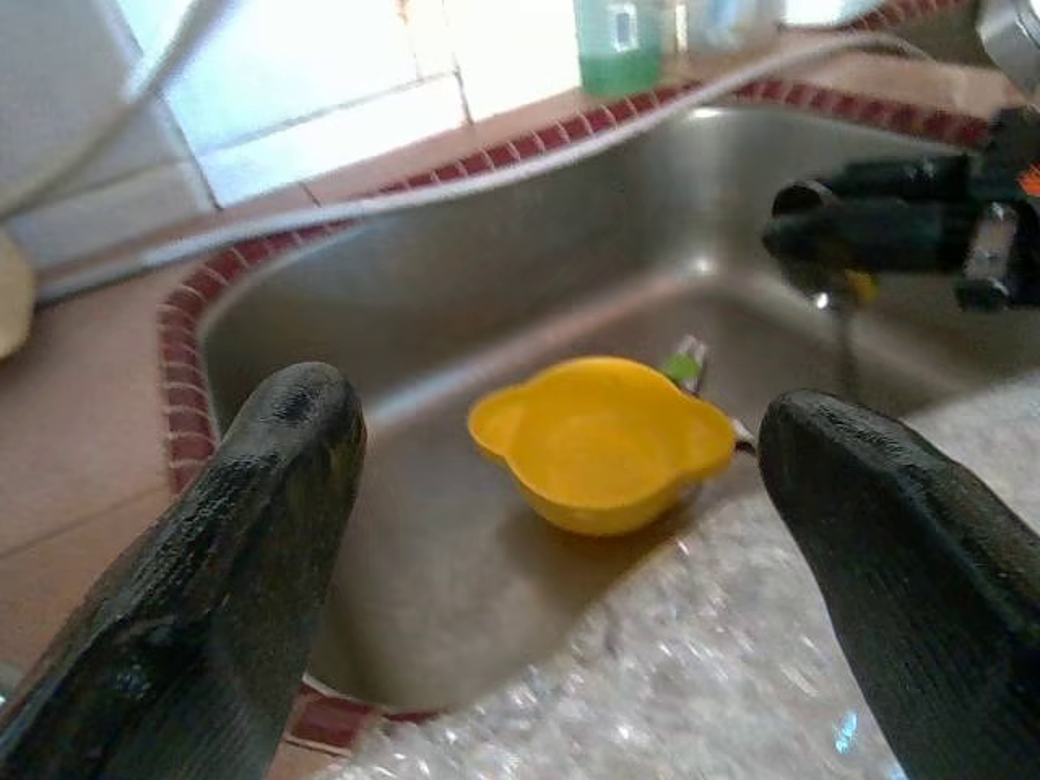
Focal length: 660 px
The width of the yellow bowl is 10.6 cm.
